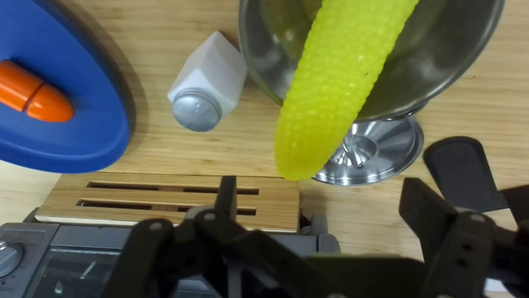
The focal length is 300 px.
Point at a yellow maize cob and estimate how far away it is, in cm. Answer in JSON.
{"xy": [358, 25], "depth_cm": 14.2}
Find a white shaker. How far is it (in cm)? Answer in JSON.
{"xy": [206, 89], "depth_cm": 18.7}
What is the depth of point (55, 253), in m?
0.34
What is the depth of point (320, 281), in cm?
7.4
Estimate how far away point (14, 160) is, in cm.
36.1
